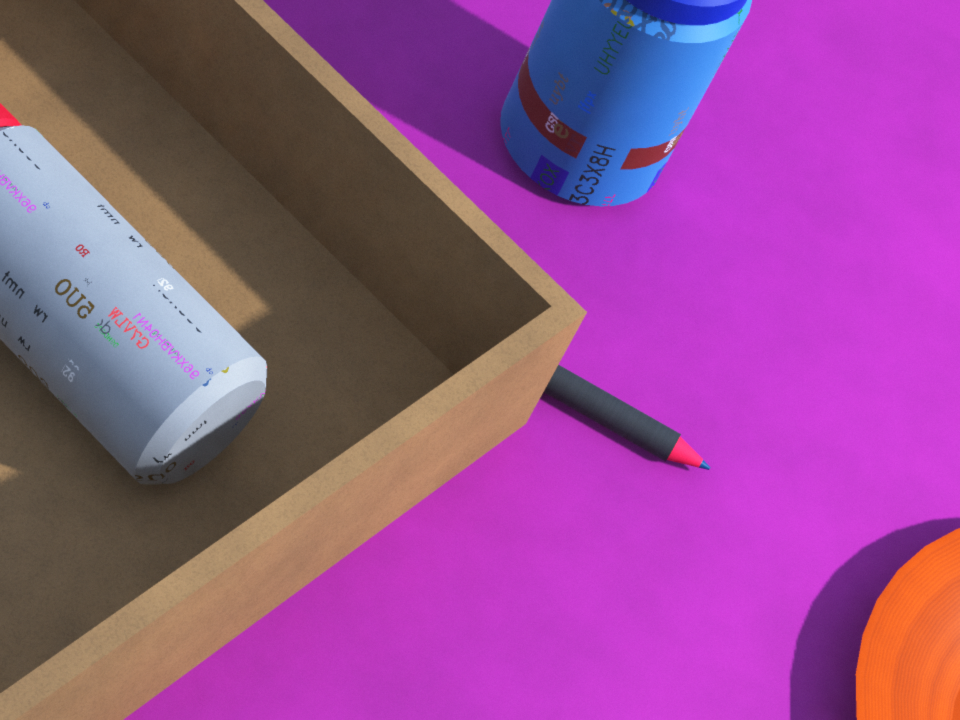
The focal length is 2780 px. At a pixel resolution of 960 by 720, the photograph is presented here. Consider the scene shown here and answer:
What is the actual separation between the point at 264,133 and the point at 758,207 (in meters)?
0.23

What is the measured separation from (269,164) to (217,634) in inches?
8.57

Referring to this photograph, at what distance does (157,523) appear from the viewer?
1.00m

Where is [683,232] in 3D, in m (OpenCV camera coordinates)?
(0.086, -0.054, 1.166)

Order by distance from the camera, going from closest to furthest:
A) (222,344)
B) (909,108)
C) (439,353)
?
(222,344) < (439,353) < (909,108)

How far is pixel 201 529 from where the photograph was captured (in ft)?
3.31

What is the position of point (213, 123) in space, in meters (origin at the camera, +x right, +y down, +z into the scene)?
(-0.107, -0.095, 1.112)

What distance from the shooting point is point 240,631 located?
989 millimetres

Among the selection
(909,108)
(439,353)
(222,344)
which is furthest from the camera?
(909,108)

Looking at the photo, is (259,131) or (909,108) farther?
(909,108)

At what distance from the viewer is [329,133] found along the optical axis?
106.3 cm

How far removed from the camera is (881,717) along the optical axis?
3.389ft

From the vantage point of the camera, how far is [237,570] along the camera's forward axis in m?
0.93

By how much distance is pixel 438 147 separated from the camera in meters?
1.15

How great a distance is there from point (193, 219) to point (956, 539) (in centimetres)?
32.5

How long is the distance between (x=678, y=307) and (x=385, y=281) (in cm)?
13.2

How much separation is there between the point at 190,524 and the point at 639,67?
9.97 inches

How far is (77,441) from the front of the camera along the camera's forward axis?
1014 mm

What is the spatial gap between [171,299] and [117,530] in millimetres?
86

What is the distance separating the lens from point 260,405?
3.436ft

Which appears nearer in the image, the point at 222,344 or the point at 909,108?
the point at 222,344

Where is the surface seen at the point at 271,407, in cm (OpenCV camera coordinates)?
(-7.9, 1.8, 104.8)
